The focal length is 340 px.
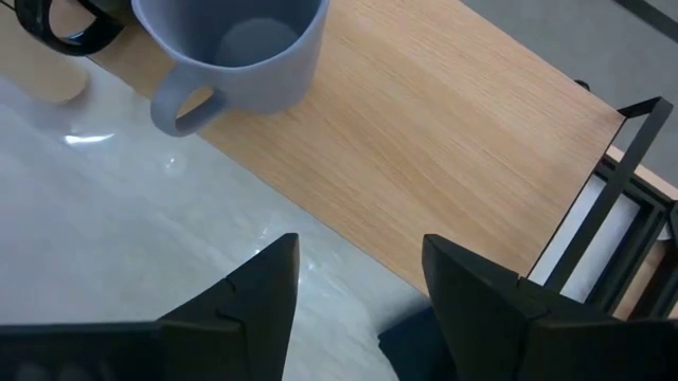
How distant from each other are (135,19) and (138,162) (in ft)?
0.677

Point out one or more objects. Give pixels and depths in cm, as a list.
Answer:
- lavender-grey mug (234, 42): 23.8 cm

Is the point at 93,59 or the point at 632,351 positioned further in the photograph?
the point at 93,59

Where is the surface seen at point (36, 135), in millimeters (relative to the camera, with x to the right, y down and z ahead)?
(-336, -60, 384)

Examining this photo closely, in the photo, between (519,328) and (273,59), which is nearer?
(519,328)

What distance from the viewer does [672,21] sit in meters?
1.400

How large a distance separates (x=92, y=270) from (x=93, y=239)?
3.3 cm

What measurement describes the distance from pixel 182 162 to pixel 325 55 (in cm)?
22.5

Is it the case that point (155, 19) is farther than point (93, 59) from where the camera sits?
No

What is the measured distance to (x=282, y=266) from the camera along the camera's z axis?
8.0 centimetres

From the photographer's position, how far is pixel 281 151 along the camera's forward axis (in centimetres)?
24.4

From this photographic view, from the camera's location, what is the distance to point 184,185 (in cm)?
38.6

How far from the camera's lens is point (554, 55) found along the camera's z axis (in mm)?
1359

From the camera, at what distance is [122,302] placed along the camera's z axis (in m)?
0.373

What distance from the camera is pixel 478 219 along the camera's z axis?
0.804ft

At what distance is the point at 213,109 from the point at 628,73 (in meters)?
1.764

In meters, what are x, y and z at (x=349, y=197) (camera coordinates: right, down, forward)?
(0.010, 0.005, 0.243)

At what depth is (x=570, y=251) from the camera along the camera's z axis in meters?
0.215
